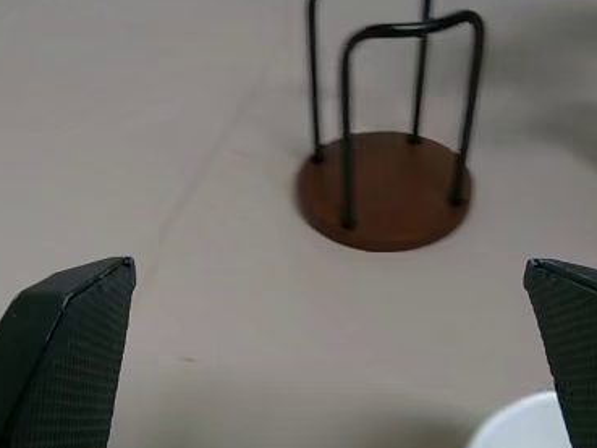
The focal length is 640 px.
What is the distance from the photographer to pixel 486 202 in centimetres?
36.5

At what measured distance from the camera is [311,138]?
424 mm

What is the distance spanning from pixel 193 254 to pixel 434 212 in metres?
0.135

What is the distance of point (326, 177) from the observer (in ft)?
1.256

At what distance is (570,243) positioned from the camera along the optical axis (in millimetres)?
340

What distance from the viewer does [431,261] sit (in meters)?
0.336

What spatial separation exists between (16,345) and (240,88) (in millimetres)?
431

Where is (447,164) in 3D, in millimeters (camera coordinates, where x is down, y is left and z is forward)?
(-36, -89, 384)

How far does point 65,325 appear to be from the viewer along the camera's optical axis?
7.1 cm

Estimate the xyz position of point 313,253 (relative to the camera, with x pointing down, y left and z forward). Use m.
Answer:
(0.016, -0.008, 0.347)

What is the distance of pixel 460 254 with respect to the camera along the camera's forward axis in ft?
1.105

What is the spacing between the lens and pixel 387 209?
35.8 centimetres

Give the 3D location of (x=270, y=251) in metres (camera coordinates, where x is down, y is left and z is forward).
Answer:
(0.015, 0.015, 0.350)

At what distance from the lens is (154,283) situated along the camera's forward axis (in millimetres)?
338

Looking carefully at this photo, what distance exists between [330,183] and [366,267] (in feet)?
0.214

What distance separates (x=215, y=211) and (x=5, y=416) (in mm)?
322
